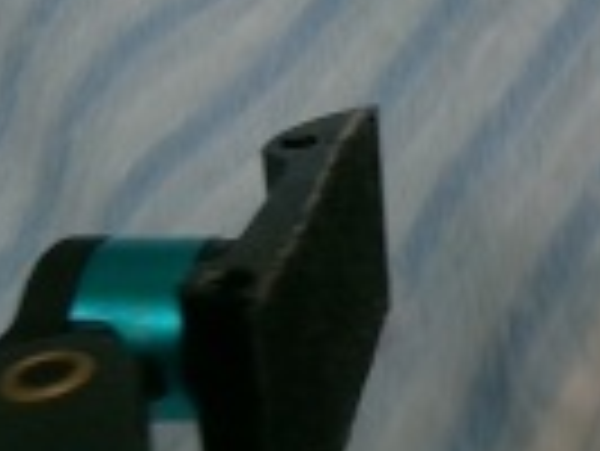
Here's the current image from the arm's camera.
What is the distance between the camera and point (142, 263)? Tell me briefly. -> The camera depth at point (142, 263) is 8.3 cm.
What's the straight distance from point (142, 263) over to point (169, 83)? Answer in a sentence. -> The vector from point (142, 263) to point (169, 83) has a length of 8.2 cm.
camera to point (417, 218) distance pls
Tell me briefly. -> The camera sees point (417, 218) at a depth of 13.6 cm.
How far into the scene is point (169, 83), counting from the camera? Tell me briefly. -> The range from the camera to point (169, 83) is 16.0 cm.
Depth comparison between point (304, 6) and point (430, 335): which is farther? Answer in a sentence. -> Checking point (304, 6) against point (430, 335), the farther from the camera turns out to be point (304, 6).
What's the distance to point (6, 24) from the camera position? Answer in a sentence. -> Seen from the camera, point (6, 24) lies at a depth of 17.7 cm.
